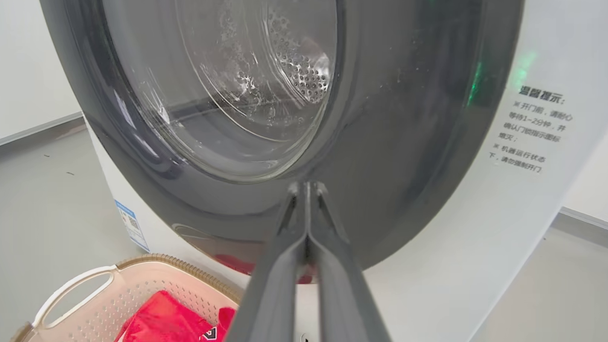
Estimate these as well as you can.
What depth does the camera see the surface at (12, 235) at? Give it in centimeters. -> Around 60.5 centimeters.
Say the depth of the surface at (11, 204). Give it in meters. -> Around 0.679 meters.
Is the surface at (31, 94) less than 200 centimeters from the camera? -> Yes.
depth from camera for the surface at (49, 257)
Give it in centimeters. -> Around 57.4 centimeters.
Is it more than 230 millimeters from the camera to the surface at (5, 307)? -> Yes.
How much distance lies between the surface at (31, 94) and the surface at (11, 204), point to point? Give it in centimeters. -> Around 30.4 centimeters.
